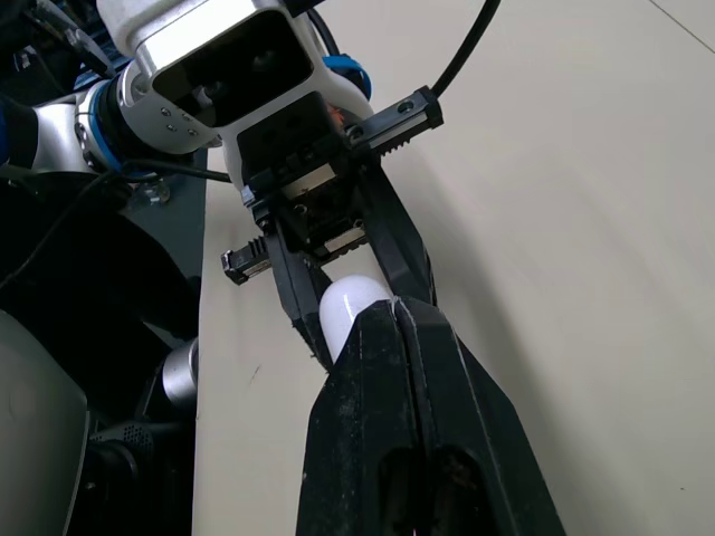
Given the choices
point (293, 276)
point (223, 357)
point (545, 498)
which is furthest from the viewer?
point (223, 357)

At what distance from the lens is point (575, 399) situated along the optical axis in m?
0.215

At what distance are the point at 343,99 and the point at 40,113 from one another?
0.867ft

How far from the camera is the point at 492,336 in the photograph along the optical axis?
0.246m

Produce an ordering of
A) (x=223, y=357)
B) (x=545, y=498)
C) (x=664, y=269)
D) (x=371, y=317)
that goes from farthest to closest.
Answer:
(x=223, y=357) → (x=664, y=269) → (x=371, y=317) → (x=545, y=498)

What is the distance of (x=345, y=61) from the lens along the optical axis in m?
0.187

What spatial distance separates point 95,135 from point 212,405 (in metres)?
0.193

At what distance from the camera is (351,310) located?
0.357ft

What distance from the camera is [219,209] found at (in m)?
0.373

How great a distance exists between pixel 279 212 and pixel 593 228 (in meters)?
0.196

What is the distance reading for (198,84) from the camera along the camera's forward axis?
0.391ft

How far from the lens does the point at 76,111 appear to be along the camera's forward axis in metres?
0.292

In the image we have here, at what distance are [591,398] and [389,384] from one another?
19.0 cm

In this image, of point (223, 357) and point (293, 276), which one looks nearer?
point (293, 276)

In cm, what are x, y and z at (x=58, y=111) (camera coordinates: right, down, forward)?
(-21.3, -11.2, 30.4)

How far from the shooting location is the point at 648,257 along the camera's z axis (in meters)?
0.238

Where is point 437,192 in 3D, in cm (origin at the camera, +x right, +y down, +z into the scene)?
(5.5, -5.4, 30.9)

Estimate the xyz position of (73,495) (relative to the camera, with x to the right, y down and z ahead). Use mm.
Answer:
(-198, 157, 298)

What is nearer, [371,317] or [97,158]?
[371,317]

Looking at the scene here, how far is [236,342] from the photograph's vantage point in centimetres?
30.4

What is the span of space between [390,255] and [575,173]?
197 millimetres

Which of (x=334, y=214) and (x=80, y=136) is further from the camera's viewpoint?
(x=80, y=136)

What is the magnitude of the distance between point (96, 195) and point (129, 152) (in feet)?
0.197
